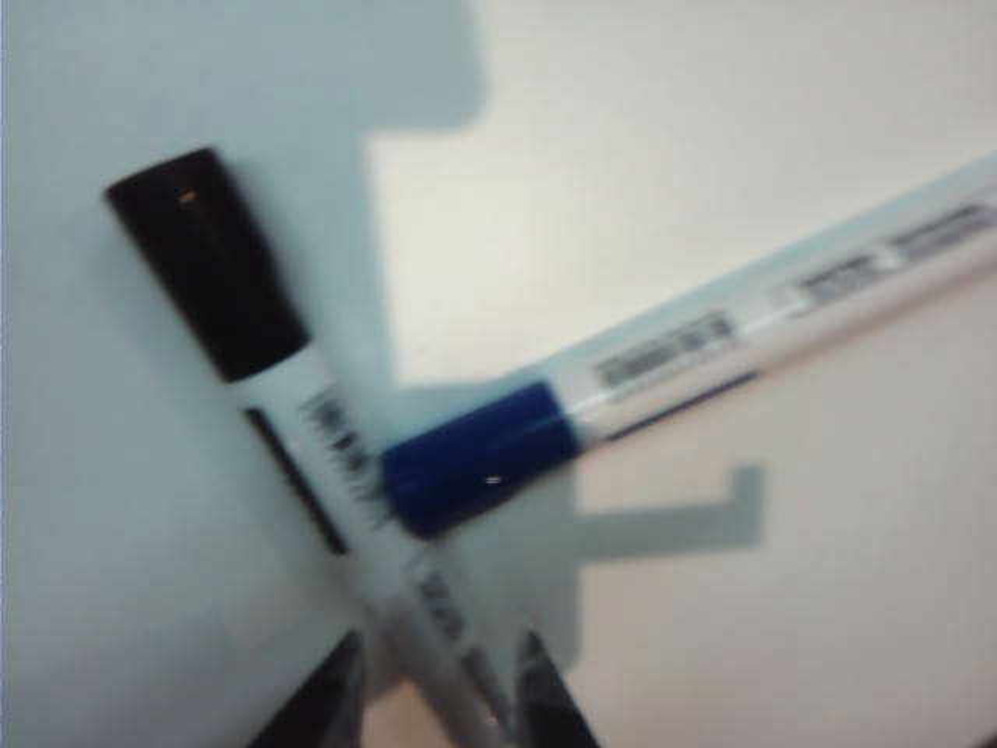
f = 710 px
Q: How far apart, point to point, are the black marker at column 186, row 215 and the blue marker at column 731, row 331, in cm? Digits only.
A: 8.4
